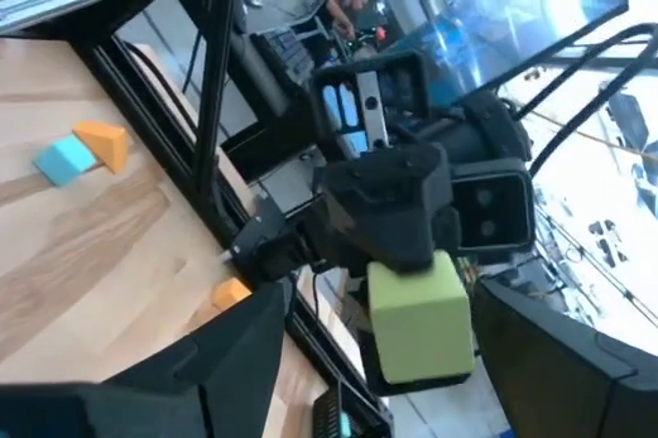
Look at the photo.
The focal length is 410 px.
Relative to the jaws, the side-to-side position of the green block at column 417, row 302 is 13 mm to the right.
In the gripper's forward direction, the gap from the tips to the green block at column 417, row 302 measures 13 mm.
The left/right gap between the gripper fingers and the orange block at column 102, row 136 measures 250 mm to the left.
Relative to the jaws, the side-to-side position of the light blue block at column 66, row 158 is 245 mm to the left.
